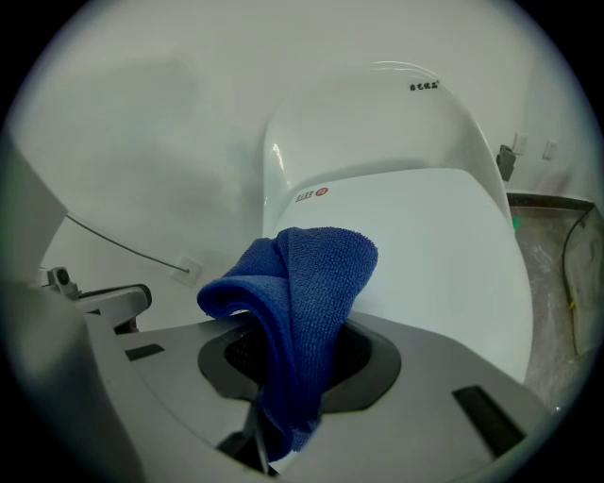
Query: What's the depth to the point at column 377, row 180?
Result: 7.7 inches
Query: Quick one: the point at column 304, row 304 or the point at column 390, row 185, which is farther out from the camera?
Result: the point at column 390, row 185
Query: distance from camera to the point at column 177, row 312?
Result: 15.3 inches
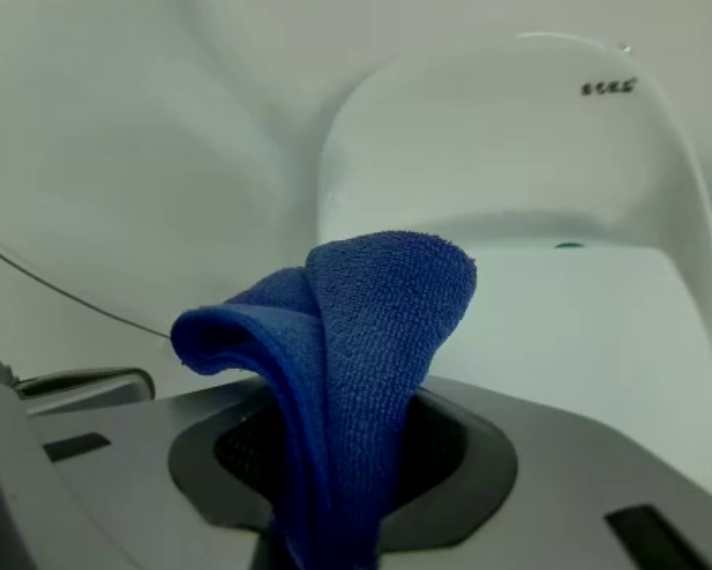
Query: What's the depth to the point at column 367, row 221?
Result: 11.4 inches
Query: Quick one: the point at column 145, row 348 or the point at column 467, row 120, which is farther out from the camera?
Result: the point at column 145, row 348
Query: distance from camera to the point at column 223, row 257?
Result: 22.6 inches
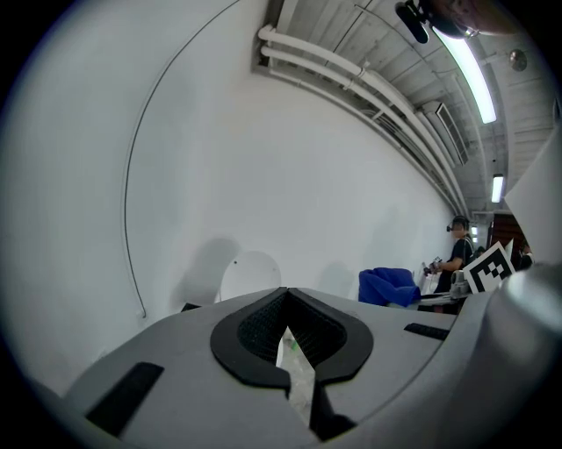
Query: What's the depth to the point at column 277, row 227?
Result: 46.3 inches
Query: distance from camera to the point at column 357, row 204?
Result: 54.6 inches
